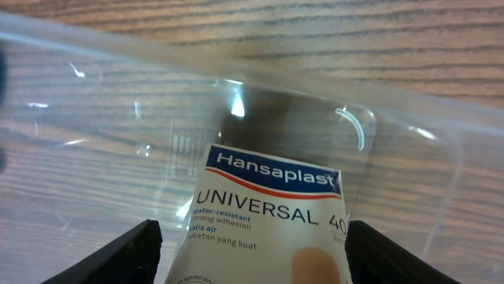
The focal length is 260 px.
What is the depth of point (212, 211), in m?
0.115
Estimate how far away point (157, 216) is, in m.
0.190
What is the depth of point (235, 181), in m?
0.124
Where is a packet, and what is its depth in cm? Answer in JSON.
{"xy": [266, 236], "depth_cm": 11.0}
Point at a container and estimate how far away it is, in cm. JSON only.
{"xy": [120, 102], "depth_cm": 16.9}
